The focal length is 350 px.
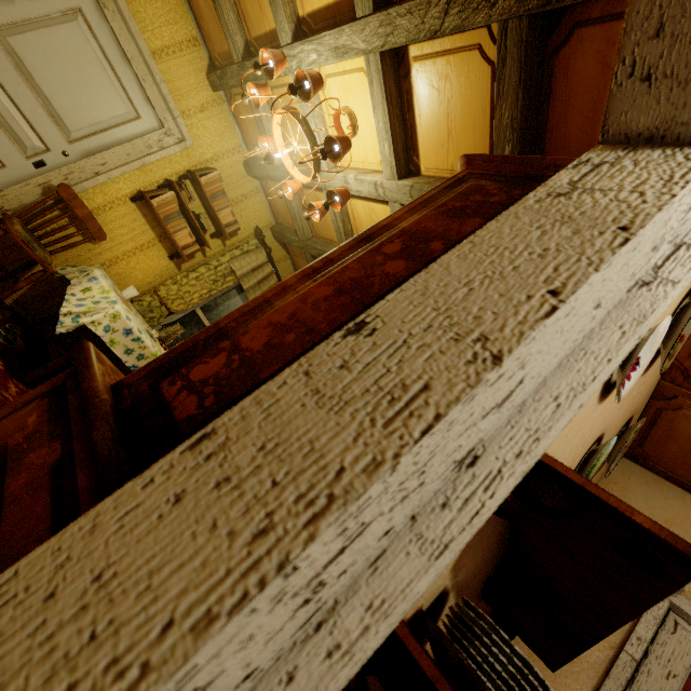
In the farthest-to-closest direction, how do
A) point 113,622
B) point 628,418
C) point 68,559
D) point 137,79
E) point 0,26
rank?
point 137,79
point 0,26
point 628,418
point 68,559
point 113,622

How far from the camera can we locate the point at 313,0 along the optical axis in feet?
7.09

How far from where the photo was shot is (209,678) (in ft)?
1.02

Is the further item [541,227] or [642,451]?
[642,451]

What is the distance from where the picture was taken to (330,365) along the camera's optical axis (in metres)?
0.49

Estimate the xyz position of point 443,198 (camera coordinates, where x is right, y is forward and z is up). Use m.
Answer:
(0.29, 1.02, 0.44)

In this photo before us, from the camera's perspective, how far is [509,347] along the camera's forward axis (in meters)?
0.43

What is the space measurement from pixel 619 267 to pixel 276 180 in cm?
404

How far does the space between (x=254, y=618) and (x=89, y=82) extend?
4.42m

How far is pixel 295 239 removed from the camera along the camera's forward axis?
13.8ft

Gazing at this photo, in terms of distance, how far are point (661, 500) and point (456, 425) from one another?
8.59 feet

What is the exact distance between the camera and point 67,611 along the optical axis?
13.2 inches

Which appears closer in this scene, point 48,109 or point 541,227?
point 541,227

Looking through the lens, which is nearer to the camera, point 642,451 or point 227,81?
point 642,451

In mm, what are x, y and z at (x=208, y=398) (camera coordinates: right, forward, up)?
(-254, 643, -99)

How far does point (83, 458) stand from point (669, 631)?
8.69ft

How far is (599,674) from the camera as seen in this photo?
167 cm

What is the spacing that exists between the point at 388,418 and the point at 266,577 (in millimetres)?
196

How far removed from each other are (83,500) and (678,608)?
2.65 meters

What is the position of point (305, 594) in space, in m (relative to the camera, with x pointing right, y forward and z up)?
(-0.04, 0.36, -0.26)

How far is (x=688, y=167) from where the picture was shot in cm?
63

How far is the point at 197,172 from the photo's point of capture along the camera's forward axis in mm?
3672

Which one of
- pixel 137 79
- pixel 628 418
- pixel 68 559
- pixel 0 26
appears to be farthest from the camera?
pixel 137 79
